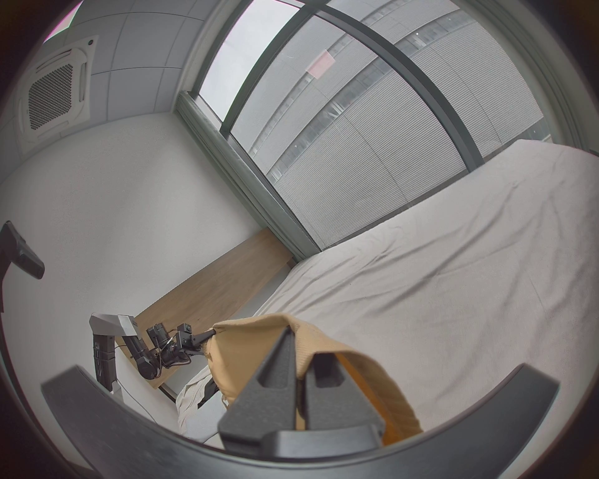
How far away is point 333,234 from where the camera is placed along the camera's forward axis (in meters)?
1.369

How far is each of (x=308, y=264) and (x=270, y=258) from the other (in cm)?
35.3

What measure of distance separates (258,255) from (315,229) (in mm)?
561

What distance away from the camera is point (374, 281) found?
1.742ft

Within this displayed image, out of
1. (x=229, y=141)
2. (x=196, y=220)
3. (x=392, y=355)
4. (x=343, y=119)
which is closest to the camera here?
(x=392, y=355)

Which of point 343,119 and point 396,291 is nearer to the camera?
point 396,291

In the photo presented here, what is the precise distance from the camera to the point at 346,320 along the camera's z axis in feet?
1.505

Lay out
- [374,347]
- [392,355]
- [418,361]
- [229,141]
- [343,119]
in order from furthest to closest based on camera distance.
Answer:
1. [229,141]
2. [343,119]
3. [374,347]
4. [392,355]
5. [418,361]

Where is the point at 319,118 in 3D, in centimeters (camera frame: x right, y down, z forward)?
(15.3, -89.2, 101.0)

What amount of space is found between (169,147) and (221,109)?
0.704 metres

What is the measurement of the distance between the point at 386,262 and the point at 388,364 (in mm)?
402

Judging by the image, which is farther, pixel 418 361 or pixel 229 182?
pixel 229 182

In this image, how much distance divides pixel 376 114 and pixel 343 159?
38.7cm

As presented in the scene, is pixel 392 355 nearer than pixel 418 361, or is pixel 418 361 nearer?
pixel 418 361

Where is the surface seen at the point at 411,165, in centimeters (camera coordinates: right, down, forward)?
(72.8, -48.2, 85.0)

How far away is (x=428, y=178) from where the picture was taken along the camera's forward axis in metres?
0.824

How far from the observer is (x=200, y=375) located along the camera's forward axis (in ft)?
2.052

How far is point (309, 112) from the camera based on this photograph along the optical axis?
1019 mm

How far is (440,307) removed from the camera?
0.264 m

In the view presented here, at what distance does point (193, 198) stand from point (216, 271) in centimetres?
71.2

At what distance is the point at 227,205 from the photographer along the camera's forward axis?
4.855ft

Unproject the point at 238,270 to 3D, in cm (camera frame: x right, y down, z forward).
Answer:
(-47.1, 23.1, 120.1)

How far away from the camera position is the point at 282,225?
1.443 m
